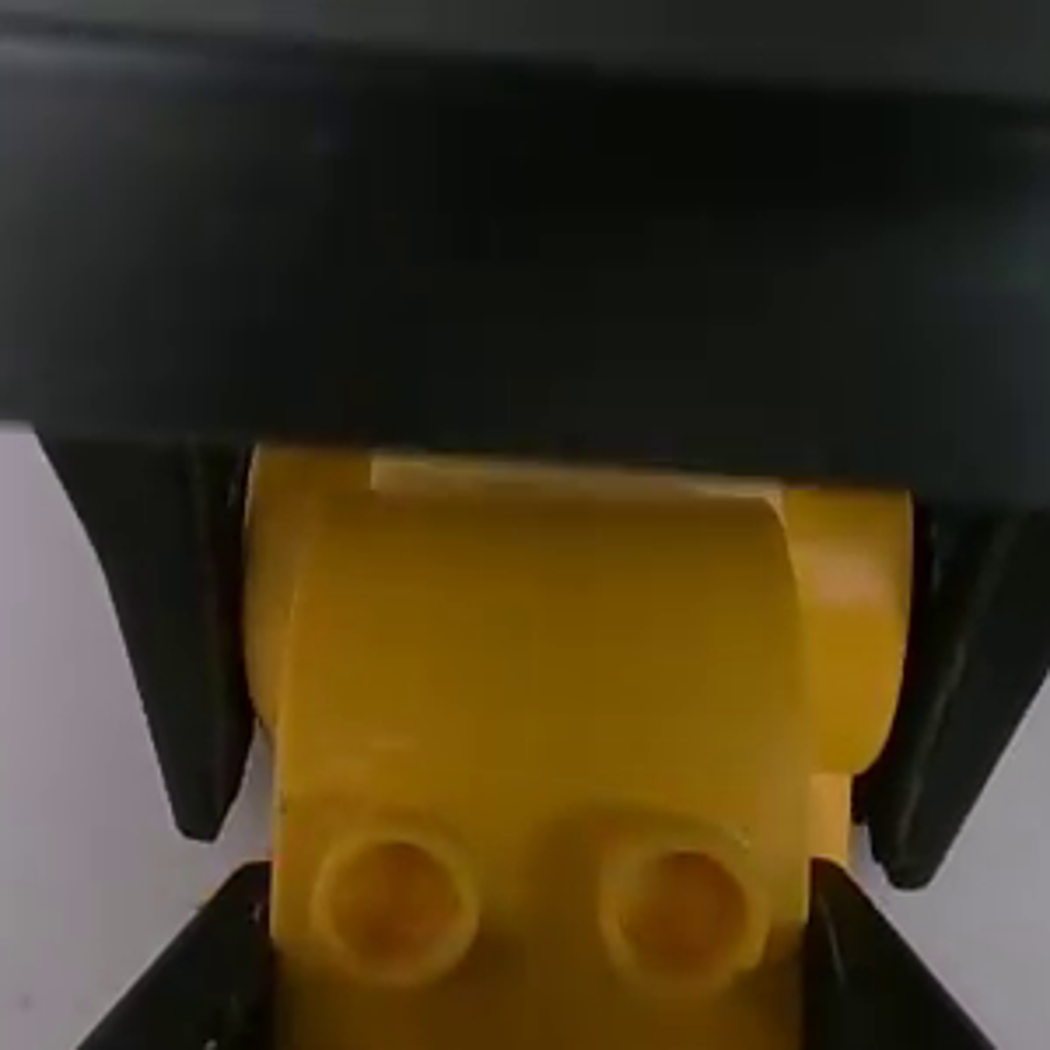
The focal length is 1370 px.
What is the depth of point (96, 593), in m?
0.14
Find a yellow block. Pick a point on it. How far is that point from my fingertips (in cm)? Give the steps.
Where the fingertips would meet: pixel (519, 943), depth ≈ 9.5 cm
Yellow block: pixel (558, 694), depth ≈ 8.6 cm
Forward = object depth − fingertip depth = 8.6 − 9.5 = -0.9 cm
Right of the fingertips ≈ 0.2 cm
Down from the fingertips ≈ -1.9 cm
Total distance = √(forward² + right² + down²) = √((-0.9)² + 0.2² + (-1.9)²) = 2.1 cm
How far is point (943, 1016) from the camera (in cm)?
7.0
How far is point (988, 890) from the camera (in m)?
0.14
